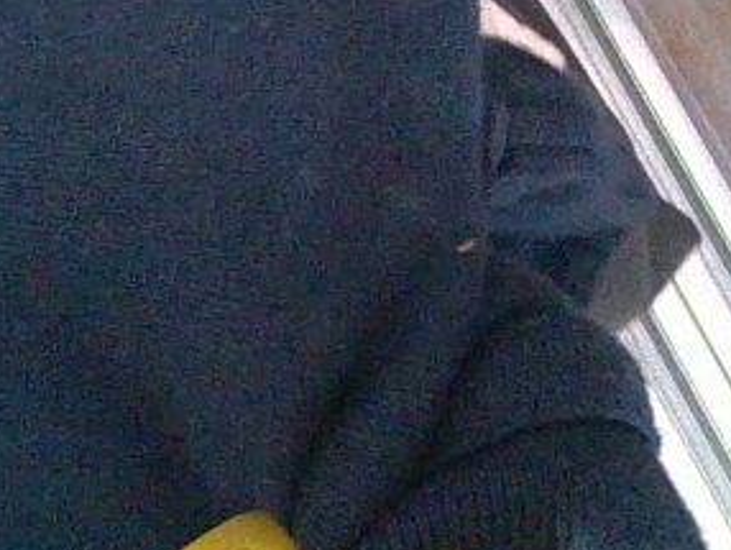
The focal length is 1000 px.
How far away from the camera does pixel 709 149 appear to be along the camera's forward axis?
0.989 ft

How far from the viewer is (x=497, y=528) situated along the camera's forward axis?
0.080 meters

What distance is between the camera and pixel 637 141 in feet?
0.979

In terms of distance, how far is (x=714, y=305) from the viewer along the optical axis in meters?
0.284

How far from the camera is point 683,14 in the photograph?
28.4 cm

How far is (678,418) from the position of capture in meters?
0.265
